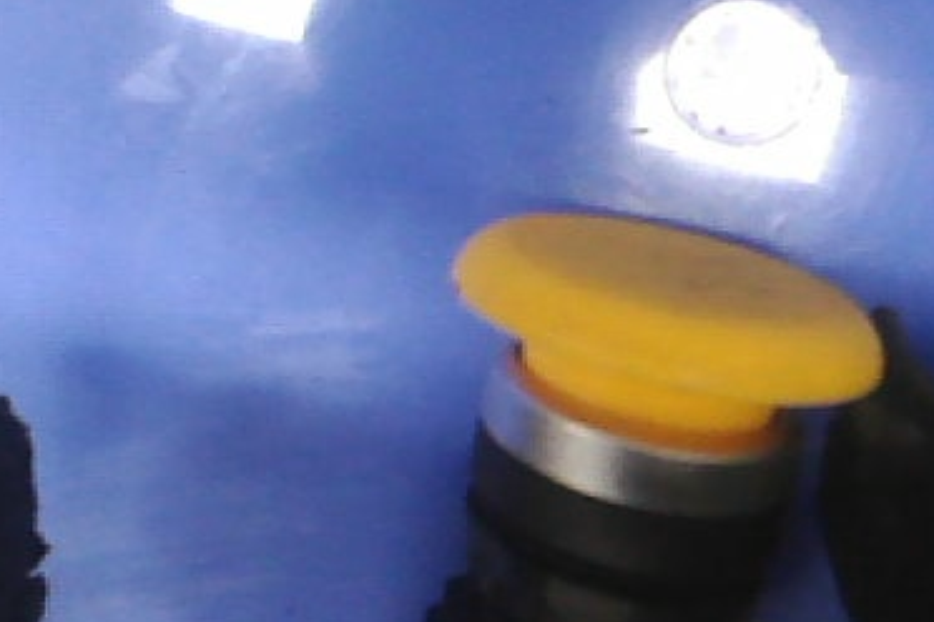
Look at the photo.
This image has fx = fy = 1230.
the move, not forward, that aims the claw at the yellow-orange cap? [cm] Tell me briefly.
Roughly 1.9 cm right and 2.6 cm up.
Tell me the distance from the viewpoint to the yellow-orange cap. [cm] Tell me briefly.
Its depth is about 9.9 cm.
